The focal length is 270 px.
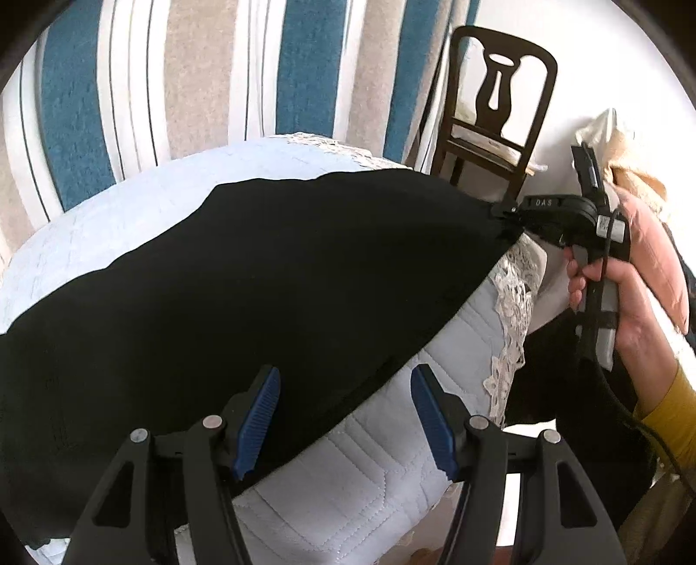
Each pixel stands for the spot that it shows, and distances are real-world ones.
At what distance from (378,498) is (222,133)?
57.4 centimetres

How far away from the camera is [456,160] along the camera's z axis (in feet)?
3.709

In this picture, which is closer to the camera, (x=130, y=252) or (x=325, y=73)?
(x=130, y=252)

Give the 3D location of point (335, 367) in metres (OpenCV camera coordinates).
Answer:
(-0.005, 0.034, 0.126)

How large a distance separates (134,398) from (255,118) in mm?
548

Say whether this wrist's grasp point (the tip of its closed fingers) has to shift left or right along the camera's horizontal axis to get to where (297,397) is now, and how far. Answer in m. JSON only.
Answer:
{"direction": "left", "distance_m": 0.021}

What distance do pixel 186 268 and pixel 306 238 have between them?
86 millimetres

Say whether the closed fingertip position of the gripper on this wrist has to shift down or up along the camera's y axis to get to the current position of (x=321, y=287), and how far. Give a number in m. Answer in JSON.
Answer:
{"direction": "up", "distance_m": 0.040}

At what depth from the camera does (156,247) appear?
0.542 feet

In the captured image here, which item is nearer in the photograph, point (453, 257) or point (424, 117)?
point (453, 257)

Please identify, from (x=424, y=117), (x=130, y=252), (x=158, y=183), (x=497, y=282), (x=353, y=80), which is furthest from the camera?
(x=424, y=117)

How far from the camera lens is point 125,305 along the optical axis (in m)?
0.124

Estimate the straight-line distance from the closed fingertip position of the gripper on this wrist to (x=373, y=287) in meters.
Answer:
0.056

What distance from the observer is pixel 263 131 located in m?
0.480

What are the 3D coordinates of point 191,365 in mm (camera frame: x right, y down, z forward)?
(-75, 34, 112)

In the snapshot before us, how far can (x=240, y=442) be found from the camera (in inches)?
2.65

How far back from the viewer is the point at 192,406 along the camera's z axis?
0.102 meters

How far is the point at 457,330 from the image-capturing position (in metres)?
0.161

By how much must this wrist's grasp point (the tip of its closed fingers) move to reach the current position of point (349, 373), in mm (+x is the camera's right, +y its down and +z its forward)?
(2, 2, -6)

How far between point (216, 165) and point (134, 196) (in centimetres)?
12.0

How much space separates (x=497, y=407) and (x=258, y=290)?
6.41 inches

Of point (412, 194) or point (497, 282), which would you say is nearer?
point (497, 282)

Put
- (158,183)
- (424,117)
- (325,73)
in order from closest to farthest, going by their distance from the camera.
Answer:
(158,183) → (325,73) → (424,117)

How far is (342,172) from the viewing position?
290 millimetres

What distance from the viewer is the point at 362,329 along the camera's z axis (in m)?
0.142

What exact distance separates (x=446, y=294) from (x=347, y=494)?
0.449ft

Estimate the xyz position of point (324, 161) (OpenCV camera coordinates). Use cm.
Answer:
(-2.8, -18.2, 32.7)
